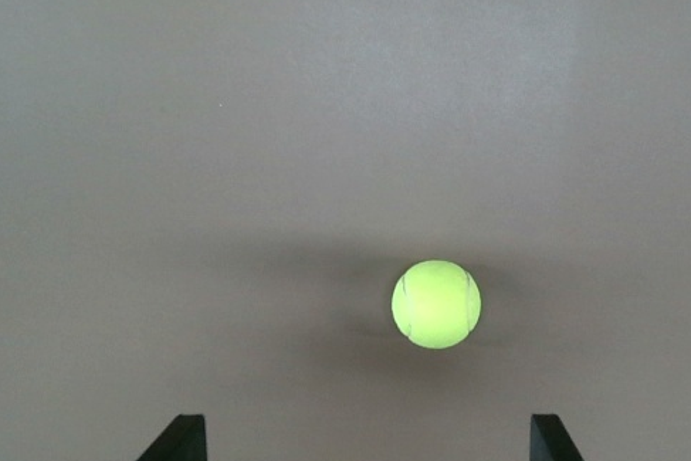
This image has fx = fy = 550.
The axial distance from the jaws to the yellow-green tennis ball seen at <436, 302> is 22.5 centimetres.
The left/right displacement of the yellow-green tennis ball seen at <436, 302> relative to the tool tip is 3.2 centimetres right.
